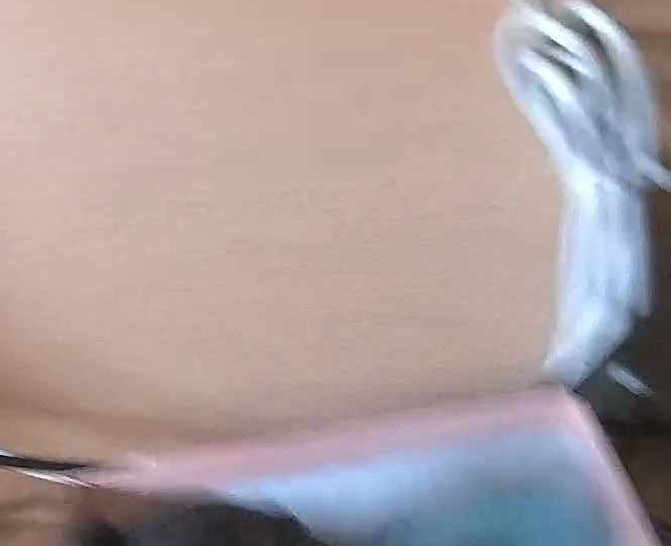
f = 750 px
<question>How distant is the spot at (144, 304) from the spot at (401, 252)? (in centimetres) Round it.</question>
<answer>11 centimetres</answer>
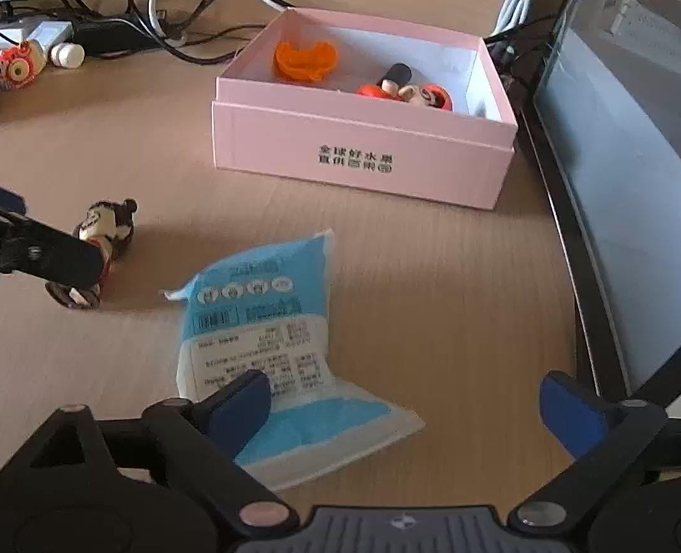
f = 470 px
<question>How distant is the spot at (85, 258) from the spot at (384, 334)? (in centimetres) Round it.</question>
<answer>15 centimetres</answer>
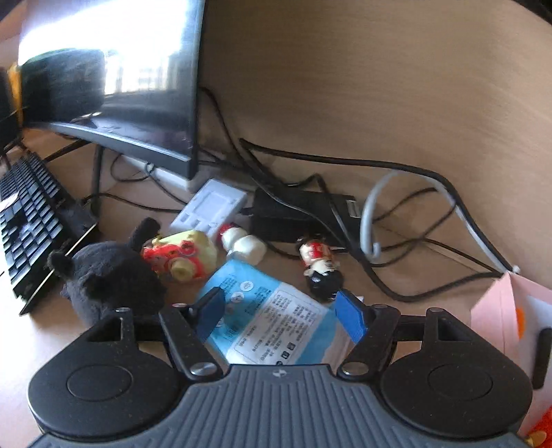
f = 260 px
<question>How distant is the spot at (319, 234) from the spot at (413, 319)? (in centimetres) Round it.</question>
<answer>17 centimetres</answer>
